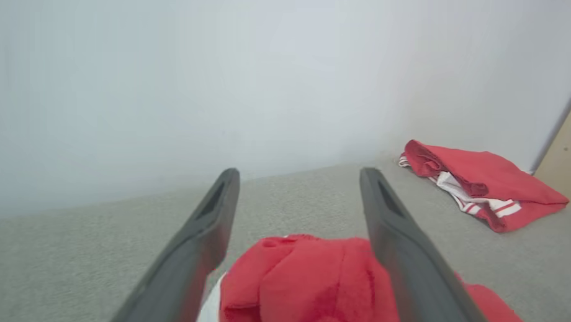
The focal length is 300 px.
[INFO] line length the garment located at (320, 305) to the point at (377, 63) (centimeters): 54
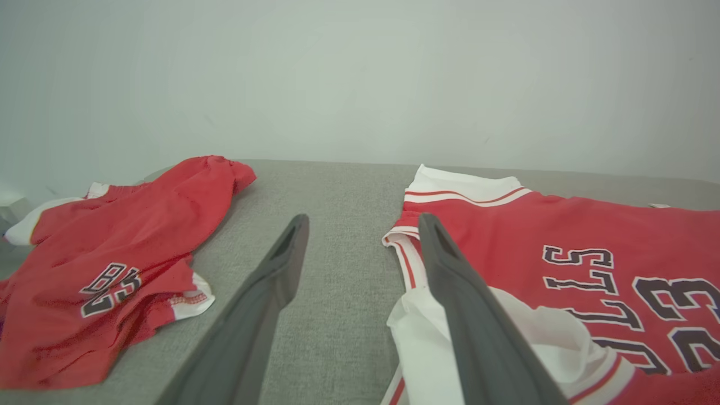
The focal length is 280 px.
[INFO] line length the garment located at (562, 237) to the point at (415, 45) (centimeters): 42
